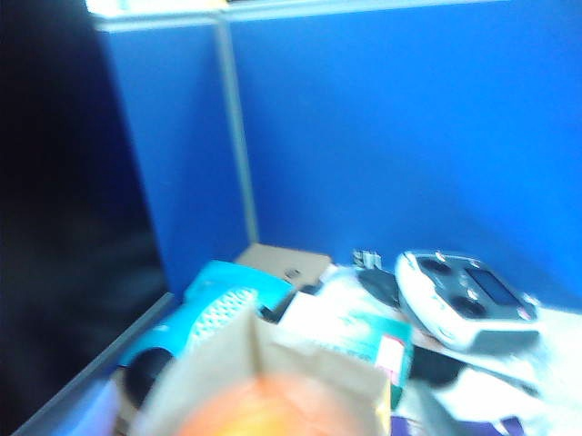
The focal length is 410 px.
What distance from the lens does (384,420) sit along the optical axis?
21.3cm

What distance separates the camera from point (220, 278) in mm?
661

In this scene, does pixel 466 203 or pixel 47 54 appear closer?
pixel 47 54

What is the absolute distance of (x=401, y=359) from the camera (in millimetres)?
452

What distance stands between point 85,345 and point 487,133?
0.545 meters

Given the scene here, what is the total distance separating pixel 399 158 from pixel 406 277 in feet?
0.604

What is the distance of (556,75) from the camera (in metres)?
0.513

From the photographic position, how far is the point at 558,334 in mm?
575

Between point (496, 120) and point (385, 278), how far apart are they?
29.4cm

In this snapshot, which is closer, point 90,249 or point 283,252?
point 90,249

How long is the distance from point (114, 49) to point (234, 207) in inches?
13.75

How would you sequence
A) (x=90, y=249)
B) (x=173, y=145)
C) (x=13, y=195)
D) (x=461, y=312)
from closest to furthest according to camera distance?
(x=13, y=195) → (x=90, y=249) → (x=461, y=312) → (x=173, y=145)

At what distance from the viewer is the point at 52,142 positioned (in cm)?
30.5

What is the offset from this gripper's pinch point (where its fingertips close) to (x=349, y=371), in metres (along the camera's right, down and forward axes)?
(0.036, 0.044, 0.125)

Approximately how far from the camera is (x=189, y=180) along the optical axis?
24.74 inches

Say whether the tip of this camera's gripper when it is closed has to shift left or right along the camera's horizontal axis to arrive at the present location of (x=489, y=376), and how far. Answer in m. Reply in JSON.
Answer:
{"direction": "right", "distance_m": 0.243}

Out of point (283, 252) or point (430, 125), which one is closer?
point (430, 125)

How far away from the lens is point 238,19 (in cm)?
64.0

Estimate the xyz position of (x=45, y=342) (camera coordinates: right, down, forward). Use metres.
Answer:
(-0.193, 0.094, 0.315)

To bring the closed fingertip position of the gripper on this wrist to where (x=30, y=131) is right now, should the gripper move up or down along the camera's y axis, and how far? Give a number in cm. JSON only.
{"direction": "up", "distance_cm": 9.9}

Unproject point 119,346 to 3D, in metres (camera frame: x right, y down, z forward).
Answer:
(-0.165, 0.118, 0.383)

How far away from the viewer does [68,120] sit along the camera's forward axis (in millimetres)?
316

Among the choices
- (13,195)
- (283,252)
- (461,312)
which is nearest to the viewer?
(13,195)

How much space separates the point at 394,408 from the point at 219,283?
1.051 feet

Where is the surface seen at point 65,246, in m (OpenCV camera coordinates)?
(-0.181, 0.021, 0.323)

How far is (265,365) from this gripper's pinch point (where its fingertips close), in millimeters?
173

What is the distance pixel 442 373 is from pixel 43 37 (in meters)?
0.526
